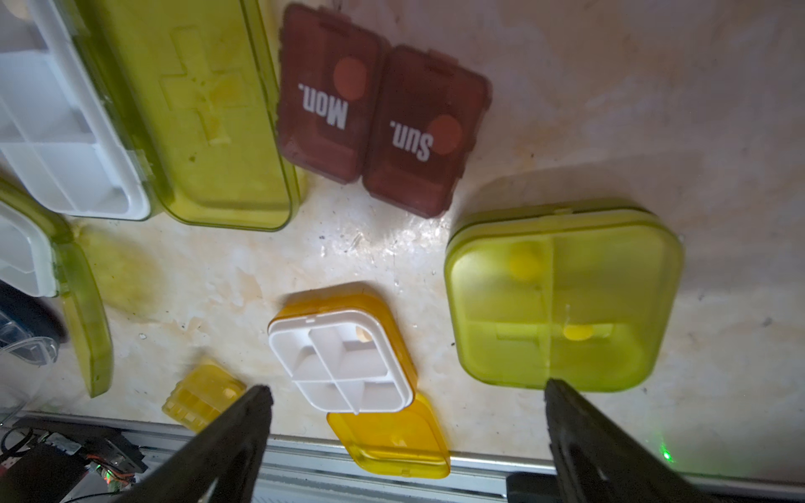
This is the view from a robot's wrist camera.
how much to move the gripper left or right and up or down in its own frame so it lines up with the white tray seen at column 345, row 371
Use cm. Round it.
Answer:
It's 3 centimetres left and 3 centimetres down in the gripper's frame.
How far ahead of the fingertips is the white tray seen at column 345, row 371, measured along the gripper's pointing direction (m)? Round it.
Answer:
About 0.04 metres.
